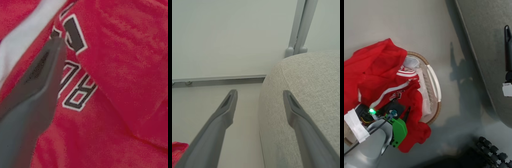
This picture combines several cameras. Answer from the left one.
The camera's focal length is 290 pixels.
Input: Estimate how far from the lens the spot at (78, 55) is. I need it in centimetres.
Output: ~14.0 centimetres.
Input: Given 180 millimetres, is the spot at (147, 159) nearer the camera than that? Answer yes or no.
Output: Yes.
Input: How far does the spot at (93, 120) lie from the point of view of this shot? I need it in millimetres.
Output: ~147 millimetres.
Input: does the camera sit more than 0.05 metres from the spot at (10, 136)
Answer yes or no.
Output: Yes.
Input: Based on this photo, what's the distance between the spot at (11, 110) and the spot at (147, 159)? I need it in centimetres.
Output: ~8.2 centimetres.
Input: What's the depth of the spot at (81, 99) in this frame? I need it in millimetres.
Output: ~147 millimetres.
